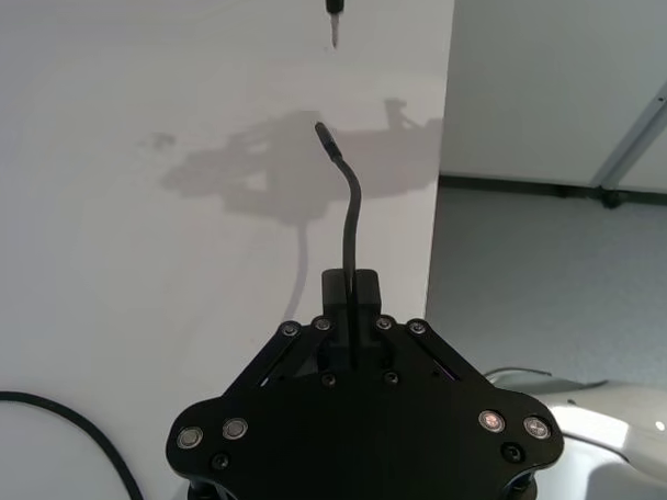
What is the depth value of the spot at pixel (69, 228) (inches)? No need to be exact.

11

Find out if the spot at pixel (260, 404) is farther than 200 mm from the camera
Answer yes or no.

No

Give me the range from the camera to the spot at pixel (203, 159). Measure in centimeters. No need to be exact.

32

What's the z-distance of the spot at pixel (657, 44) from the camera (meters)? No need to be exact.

0.81

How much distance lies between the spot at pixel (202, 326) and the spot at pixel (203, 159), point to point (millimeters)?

135

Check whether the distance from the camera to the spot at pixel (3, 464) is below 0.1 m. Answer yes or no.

No

